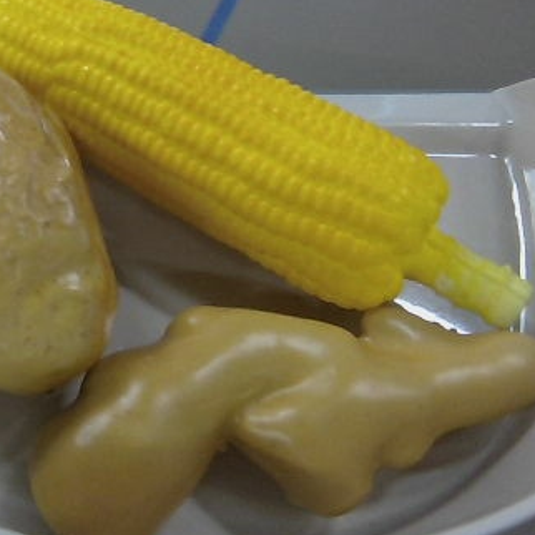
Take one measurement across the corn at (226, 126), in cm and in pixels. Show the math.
Actual size ≈ 4.7 cm
Edge pixels: (179, 215), (257, 70)
Size in the image = √((257 − 179)² + (215 − 70)²) = 165 px
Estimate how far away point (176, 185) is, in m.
0.216
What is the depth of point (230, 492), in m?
0.192
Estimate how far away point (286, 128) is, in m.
0.207
